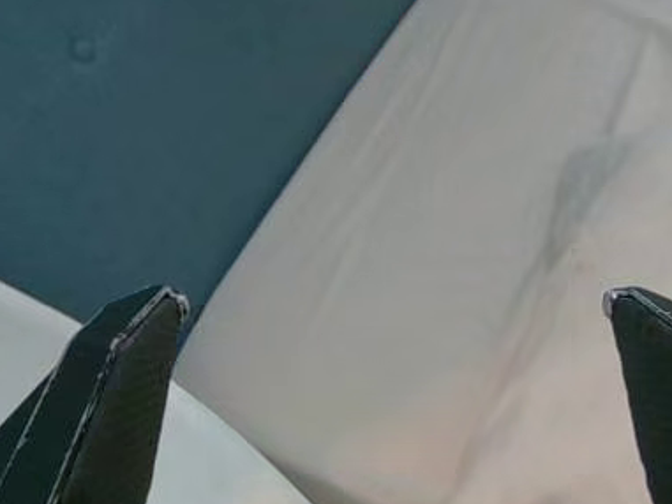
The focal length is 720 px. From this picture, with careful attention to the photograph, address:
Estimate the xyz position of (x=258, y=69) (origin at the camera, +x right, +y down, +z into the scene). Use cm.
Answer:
(-9.2, -21.7, 84.6)

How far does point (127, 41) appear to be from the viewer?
72.3 centimetres

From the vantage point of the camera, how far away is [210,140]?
2.671 feet

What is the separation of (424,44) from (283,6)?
0.676ft

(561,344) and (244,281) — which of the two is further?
(244,281)

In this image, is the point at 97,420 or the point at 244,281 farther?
the point at 244,281

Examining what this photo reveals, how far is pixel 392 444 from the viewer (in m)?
0.578

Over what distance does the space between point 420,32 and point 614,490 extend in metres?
0.761

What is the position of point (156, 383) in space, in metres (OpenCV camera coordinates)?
(-0.025, 0.018, 0.100)

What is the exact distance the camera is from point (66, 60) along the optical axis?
26.50 inches

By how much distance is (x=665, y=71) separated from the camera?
2.411ft

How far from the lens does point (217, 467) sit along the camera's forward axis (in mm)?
606

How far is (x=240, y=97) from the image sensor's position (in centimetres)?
83.3

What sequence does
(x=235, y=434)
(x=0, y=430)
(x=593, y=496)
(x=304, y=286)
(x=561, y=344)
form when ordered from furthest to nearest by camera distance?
(x=304, y=286), (x=235, y=434), (x=561, y=344), (x=593, y=496), (x=0, y=430)

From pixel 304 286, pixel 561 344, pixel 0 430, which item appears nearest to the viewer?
pixel 0 430

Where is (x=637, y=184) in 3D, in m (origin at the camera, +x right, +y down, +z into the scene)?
(0.203, -0.046, 0.477)

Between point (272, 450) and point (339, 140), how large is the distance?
1.375 feet

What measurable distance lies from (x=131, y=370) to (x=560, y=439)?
1.056ft

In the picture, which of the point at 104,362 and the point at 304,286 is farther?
the point at 304,286

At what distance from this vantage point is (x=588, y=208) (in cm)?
51.2

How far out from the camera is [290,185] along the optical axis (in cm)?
89.4

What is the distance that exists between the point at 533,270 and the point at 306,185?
0.340 metres

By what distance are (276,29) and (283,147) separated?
0.142m
